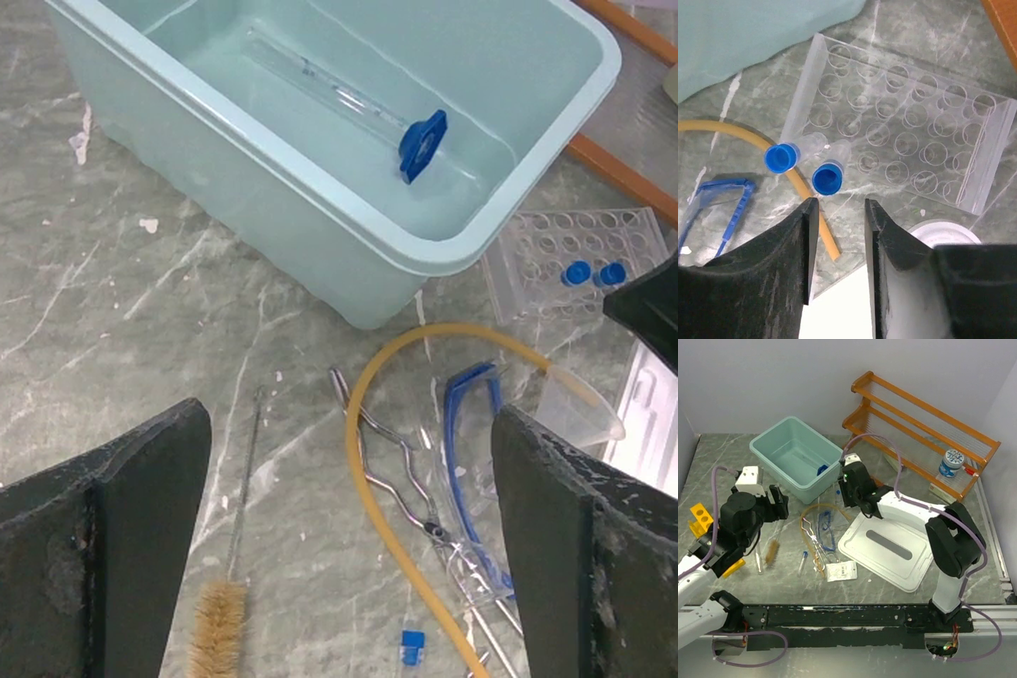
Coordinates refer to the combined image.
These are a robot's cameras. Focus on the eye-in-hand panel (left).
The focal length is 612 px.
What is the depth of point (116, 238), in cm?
39.6
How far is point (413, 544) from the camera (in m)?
0.363
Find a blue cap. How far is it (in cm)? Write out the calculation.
Position in the image: (421, 143)
Edges: (401, 177), (438, 110)
Size in pixels = √((438 − 401)² + (177 − 110)²) = 77 px
True size ≈ 5.2 cm
Depth = focal length × true size ÷ size in pixels = 612 × 5.2 ÷ 77 = 41.3 cm
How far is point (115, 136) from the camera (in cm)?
41.0
